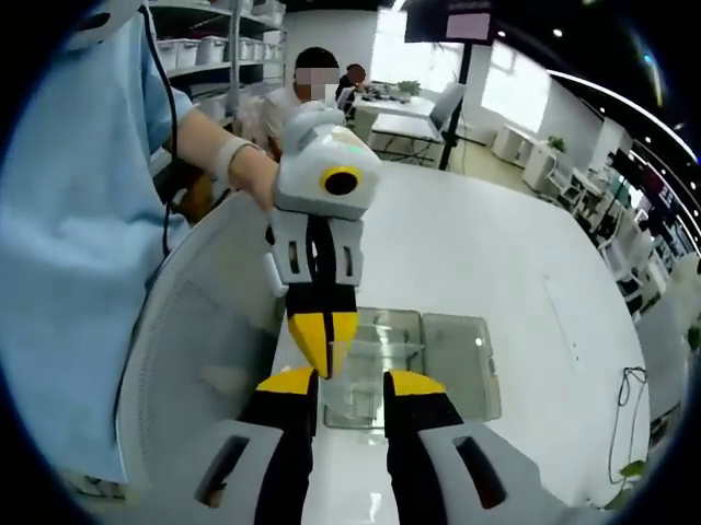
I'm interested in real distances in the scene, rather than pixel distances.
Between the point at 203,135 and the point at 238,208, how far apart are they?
13.1 cm

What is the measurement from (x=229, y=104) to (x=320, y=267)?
2.253 m

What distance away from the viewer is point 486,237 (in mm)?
516

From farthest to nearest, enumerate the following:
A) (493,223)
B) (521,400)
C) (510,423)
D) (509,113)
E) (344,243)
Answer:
(509,113) → (493,223) → (521,400) → (510,423) → (344,243)

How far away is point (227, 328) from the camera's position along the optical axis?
0.294 meters

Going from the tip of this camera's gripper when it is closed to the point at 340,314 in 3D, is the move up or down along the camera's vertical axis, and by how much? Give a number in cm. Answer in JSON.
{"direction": "up", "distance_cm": 2.8}

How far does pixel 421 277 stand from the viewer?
0.414 meters

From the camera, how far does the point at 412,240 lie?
0.481 m

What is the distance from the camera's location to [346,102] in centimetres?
206.7

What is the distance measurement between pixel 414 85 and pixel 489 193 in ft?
9.077

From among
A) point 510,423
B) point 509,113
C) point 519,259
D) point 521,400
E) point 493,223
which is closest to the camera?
point 510,423

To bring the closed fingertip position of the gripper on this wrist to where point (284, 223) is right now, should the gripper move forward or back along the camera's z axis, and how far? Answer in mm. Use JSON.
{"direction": "forward", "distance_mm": 45}

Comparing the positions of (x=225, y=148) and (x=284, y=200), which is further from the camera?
(x=225, y=148)

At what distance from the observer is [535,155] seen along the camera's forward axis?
2.458m

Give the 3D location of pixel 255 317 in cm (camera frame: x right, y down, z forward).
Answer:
(-15.0, 7.8, 33.8)

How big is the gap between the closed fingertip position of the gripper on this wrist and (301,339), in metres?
0.046

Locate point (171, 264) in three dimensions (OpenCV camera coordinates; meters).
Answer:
(-0.207, -0.005, 0.209)

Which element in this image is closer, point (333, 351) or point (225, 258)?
point (333, 351)

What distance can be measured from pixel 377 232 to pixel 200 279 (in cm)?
35.2

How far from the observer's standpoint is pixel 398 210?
0.551m

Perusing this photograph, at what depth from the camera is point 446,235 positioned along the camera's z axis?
503mm

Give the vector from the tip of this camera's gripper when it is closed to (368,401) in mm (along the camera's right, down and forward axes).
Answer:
(18, 110, 136)

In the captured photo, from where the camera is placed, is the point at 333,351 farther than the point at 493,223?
No

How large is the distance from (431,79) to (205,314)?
198.46 inches

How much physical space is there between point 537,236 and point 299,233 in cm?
73.8

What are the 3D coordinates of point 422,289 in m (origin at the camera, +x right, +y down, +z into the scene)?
(0.125, 0.037, 0.395)

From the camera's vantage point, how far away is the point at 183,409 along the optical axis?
0.591 feet
